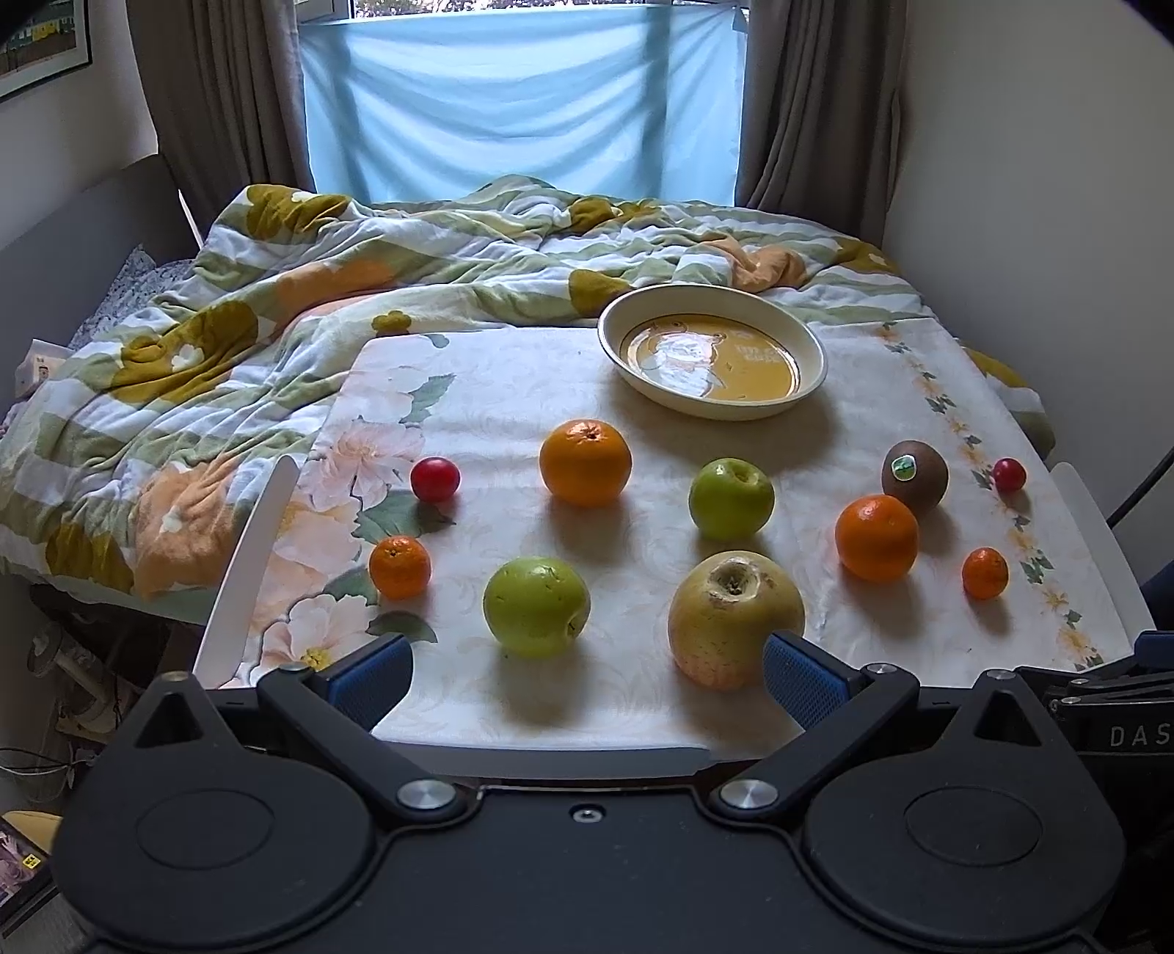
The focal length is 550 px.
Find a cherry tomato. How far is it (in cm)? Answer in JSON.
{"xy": [434, 475], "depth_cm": 33.4}
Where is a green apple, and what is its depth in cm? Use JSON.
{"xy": [536, 604], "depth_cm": 25.0}
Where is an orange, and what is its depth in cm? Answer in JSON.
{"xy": [585, 461], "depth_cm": 31.7}
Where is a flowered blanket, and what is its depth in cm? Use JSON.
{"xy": [136, 461], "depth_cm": 61.8}
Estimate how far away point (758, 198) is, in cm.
129.7
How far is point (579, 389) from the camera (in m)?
0.424
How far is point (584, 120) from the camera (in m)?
1.240
